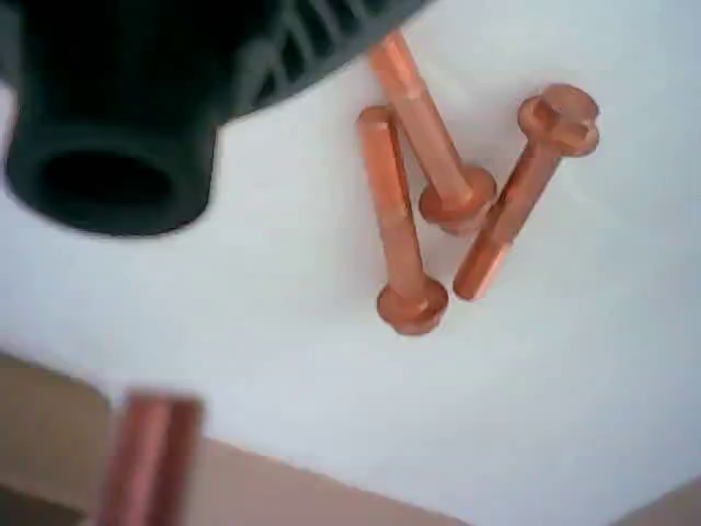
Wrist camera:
Please verify whether the lens is less than 9.2 cm from the surface at (594, 480). Format: JSON

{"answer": false}

What is the direct line distance between the surface at (546, 494) and the surface at (589, 496) (cm)? Format: JSON

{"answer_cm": 2}

Give the depth of the surface at (589, 496) relative to the camera. Answer in cm. Format: JSON

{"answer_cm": 21}

